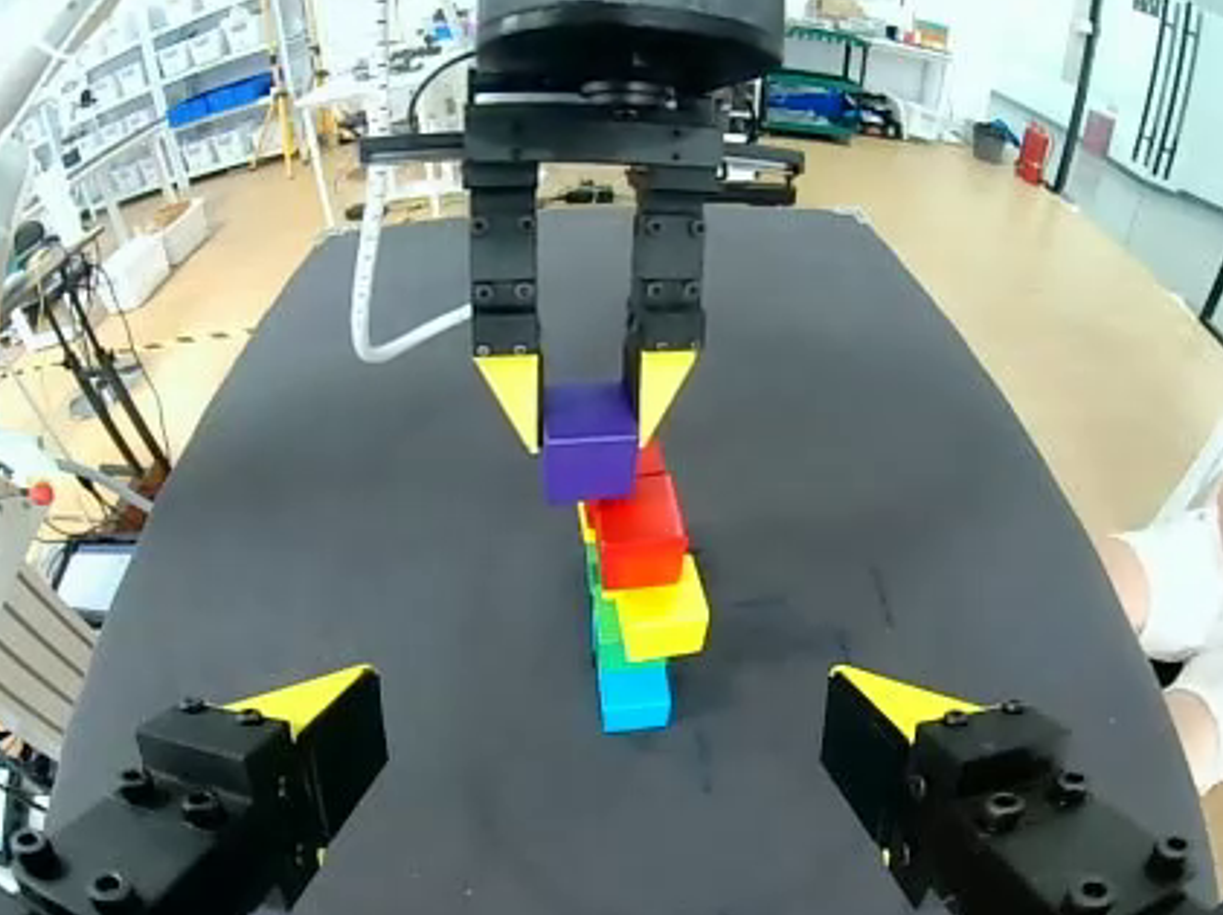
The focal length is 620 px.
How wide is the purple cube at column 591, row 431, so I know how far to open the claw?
30 mm
